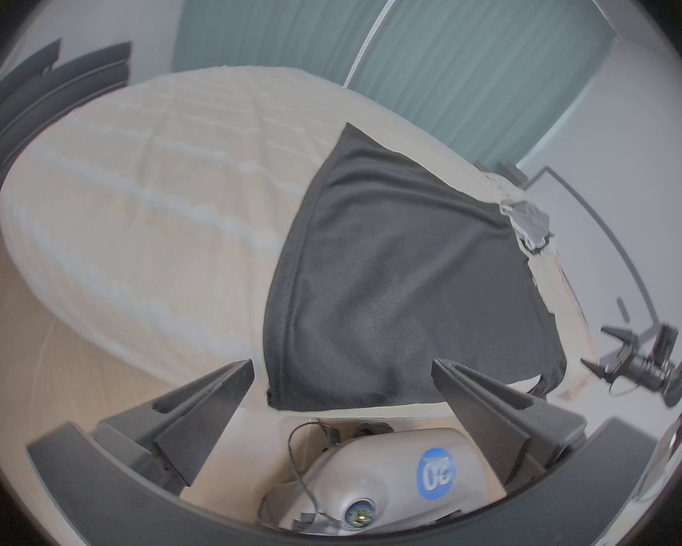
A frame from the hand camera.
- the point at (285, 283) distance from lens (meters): 0.127
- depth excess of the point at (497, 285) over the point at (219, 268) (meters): 0.146
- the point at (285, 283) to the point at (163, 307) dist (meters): 0.080
